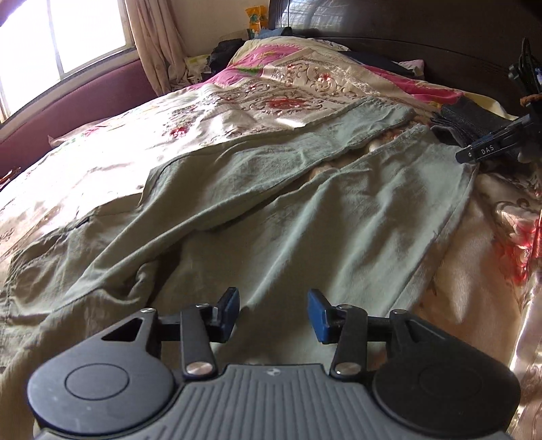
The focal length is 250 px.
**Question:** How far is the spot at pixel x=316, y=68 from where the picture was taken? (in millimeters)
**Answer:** approximately 595 mm

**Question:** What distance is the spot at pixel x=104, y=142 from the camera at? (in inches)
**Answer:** approximately 22.6 in

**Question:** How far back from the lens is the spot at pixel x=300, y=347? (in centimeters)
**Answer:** approximately 14.4 cm

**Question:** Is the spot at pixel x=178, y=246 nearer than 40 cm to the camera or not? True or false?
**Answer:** true

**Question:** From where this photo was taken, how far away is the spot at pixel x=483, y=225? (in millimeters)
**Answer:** approximately 185 mm

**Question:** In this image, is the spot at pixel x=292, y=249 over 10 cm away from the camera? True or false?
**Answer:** true

